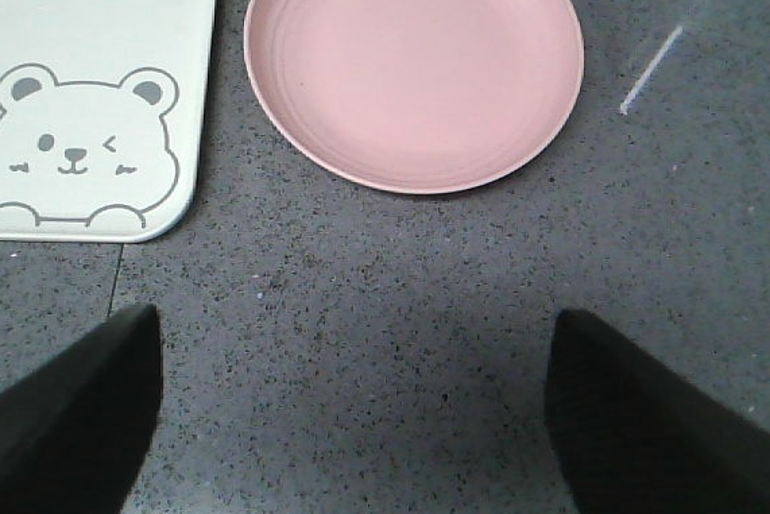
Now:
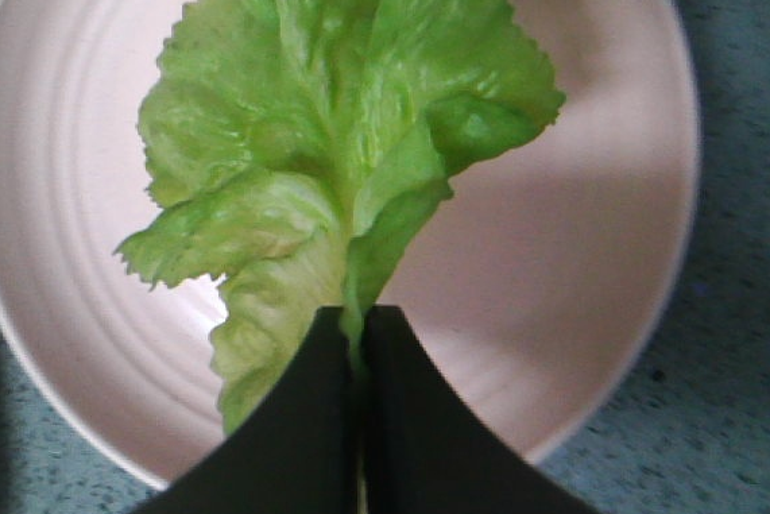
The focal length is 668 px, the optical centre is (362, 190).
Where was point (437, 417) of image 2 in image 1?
on the gripper
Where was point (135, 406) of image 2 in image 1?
[302, 141]
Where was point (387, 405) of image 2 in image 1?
on the gripper
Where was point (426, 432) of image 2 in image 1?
on the gripper
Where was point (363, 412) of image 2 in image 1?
on the gripper
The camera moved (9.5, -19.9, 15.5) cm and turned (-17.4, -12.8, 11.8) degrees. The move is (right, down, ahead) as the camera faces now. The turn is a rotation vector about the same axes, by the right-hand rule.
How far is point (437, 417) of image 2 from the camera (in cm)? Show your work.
In image 1: it moves with the camera, so can't triangulate
Depth by eye ≈ 8.1 cm
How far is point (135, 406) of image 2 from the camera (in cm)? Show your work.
In image 1: (302, 141)
Lens distortion: small
Corrected for the turn = (302, 141) rotated by (17.4, 12.8, -11.8) degrees = (421, -76)
Disparity in y = -76 - 406 = -482 px
Pixels from centre = -76 - 190 = -266 px
Depth = (focal length · move down - pixels from centre · move ahead) / disparity = (668 · (-19.9) - (-266) · 15.5) / (-482) = (-13293.2 - (-4123)) / (-482) = -9170.2 / (-482) = 19.0 cm
